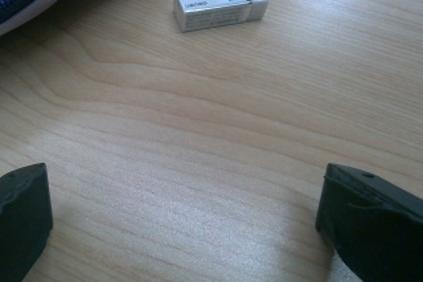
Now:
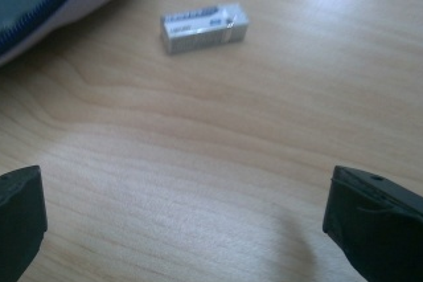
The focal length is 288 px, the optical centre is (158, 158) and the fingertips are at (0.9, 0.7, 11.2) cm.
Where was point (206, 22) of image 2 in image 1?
out of view
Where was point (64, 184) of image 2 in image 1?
[68, 166]
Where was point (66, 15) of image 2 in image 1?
out of view
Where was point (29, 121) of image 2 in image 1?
[31, 98]
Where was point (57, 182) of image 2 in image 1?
[61, 163]
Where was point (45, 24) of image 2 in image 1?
out of view
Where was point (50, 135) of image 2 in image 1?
[54, 114]
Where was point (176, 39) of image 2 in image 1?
[191, 14]
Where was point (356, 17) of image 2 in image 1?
out of view
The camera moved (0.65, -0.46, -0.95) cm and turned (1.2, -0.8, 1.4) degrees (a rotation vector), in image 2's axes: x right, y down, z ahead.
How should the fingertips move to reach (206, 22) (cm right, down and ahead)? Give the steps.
In image 1: out of view, so can't triangulate
Estimated depth: about 14.7 cm
Right of the camera = (x - centre x) * depth / focal length = (206 - 158) * 14.7 / 288 = 2.4 cm
Down from the camera = (y - centre y) * depth / focal length = (22 - 158) * 14.7 / 288 = -6.9 cm
From the fingertips = (right, down, depth) - fingertips = (2.4, -6.9, 14.7) - (0.9, 0.7, 11.2) = (1.5, -7.6, 3.5) cm
Between the fingers? no
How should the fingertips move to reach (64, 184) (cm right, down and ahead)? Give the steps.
In image 1: (68, 166)
Lens distortion: small
With the camera's turn undone = (68, 166) rotated by (-1.2, 0.8, -1.4) degrees = (73, 174)
Shift in y = 174 - 184 = -10 px
Pixels from centre = 174 - 158 = 16 px
Depth = (focal length * move down - pixels from centre * move ahead) / shift = (288 * (-0.46) - 16 * (-0.95)) / (-10) = (-132.48 - (-15.2)) / (-10) = -117.28 / (-10) = 11.7 cm
Right of the camera = (x - centre x) * depth / focal length = (64 - 158) * 11.7 / 288 = -3.8 cm
Down from the camera = (y - centre y) * depth / focal length = (184 - 158) * 11.7 / 288 = 1.1 cm
From the fingertips = (right, down, depth) - fingertips = (-3.8, 1.1, 11.7) - (0.9, 0.7, 11.2) = (-4.7, 0.4, 0.5) cm
Between the fingers? maybe
